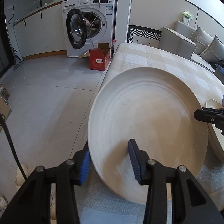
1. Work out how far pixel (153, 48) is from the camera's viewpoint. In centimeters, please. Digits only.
43.8
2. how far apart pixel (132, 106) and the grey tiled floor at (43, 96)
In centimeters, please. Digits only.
93.8
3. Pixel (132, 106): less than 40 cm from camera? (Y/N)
Y.
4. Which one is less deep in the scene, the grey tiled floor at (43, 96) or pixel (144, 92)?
pixel (144, 92)
